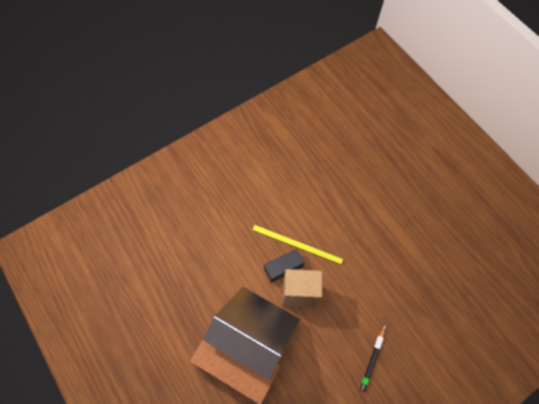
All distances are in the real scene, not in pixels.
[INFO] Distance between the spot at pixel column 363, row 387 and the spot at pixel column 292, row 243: 28 cm
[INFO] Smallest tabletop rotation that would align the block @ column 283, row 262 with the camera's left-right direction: 27 deg
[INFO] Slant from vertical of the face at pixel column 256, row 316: 38 deg
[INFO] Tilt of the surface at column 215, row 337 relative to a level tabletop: 38 deg
